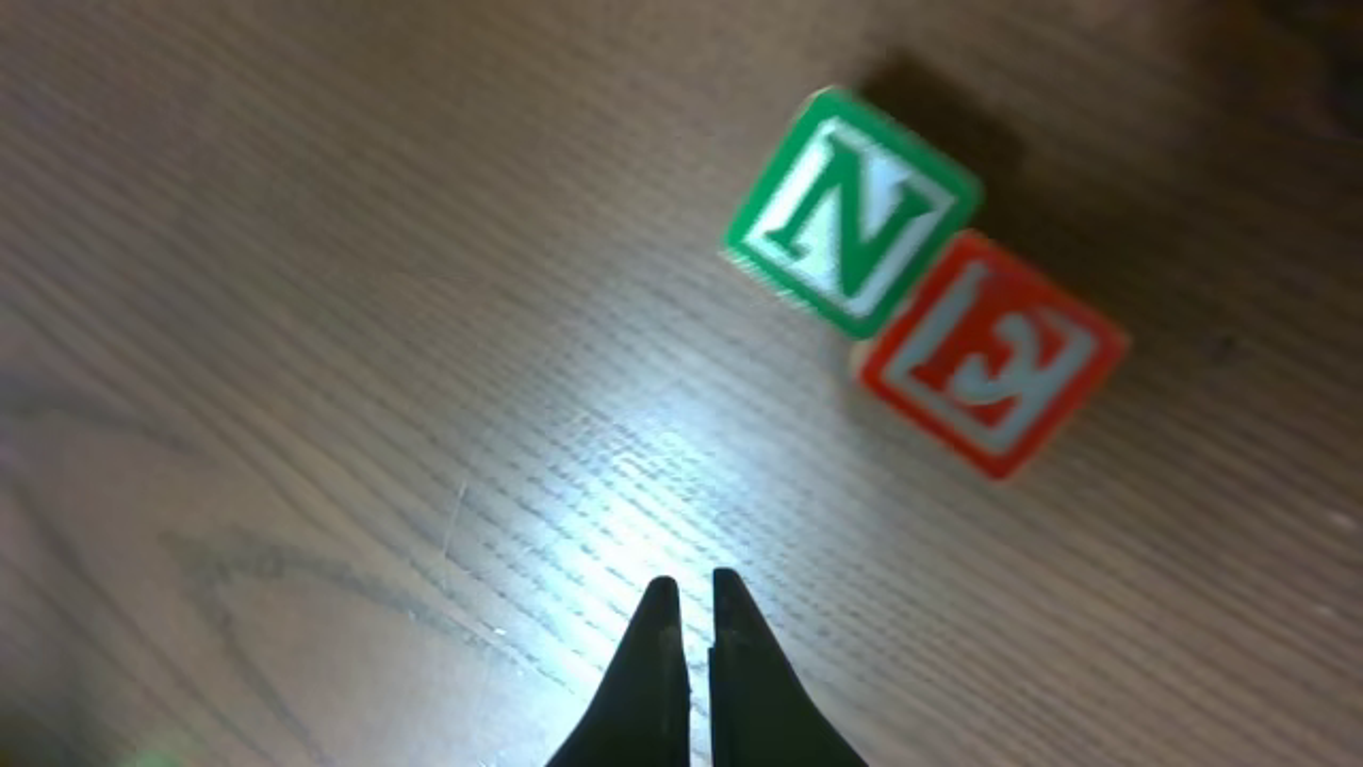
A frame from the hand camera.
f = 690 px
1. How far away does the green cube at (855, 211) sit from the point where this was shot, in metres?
0.107m
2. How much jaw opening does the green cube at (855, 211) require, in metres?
0.029m
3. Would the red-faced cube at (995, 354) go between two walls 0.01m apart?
nope
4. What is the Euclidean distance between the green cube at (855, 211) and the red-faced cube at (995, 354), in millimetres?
31mm
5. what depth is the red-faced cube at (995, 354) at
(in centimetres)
10.5cm
